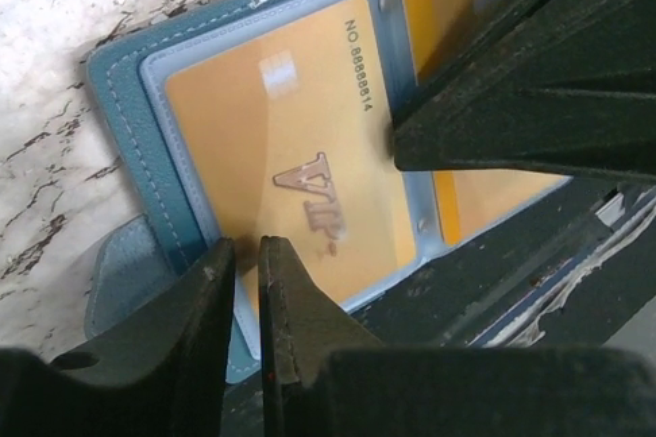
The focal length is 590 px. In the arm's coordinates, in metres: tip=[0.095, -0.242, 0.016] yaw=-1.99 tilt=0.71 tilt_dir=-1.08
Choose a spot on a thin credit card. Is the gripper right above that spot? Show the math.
Thin credit card: at (280, 104)
Where the gripper would land: (231, 234)
Gap right in the image: about 0.009 m
Gap up in the image: about 0.036 m
Image right, in the arm's axes = (cos(yaw), sin(yaw)) = (cos(-1.99), sin(-1.99)) = (-0.407, -0.913)
Image up, in the arm's axes = (-sin(yaw), cos(yaw)) = (0.913, -0.407)
Move = gap right * image right + gap up * image up = 0.009 * (-0.407, -0.913) + 0.036 * (0.913, -0.407) = (0.029, -0.023) m
Goal = tip + move = (0.095, -0.242) + (0.029, -0.023) = (0.124, -0.265) m
Distance to move = sqrt(0.029^2 + (-0.023)^2) = 0.037 m
Lined up (within 0.02 m)? 0.037 >= 0.02, so no
